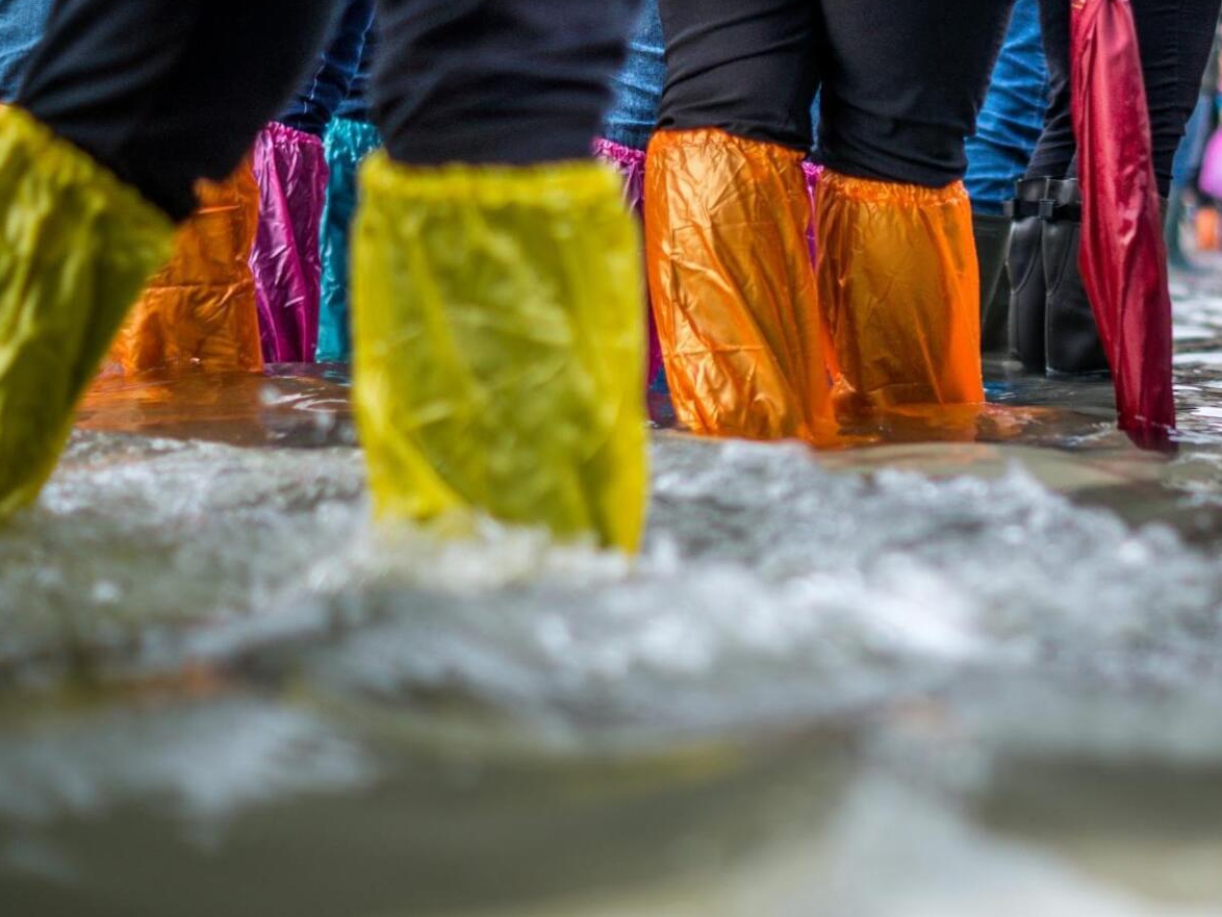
Q: Find the difference in distance from the camera, the orange plastic boot cover @ column 737, row 287 versus the surface at column 489, row 680. Reply in plain English.
A: My estimate is 3.0 ft.
Q: From the viewpoint of this shot, is the magenta plastic boot cover @ column 287, row 242 under 6 ft away?
A: No
Q: Camera-wise, the yellow plastic boot cover @ column 499, row 346 or the black rubber boot @ column 1068, row 289, which is closer? Reply in plain English.
A: The yellow plastic boot cover is in front.
Q: The surface at column 483, row 62 vs the surface at column 696, row 242: is the first one nearer the camera?
A: Yes
Q: depth of the surface at column 788, row 358
Reply in plain English.
A: Somewhere near 9.5 ft.
Q: Based on this photo, what's the distance between the orange plastic boot cover @ column 737, row 287 and the magenta plastic boot cover @ column 287, row 242? Reply in plain English.
A: Just about 3.7 ft.
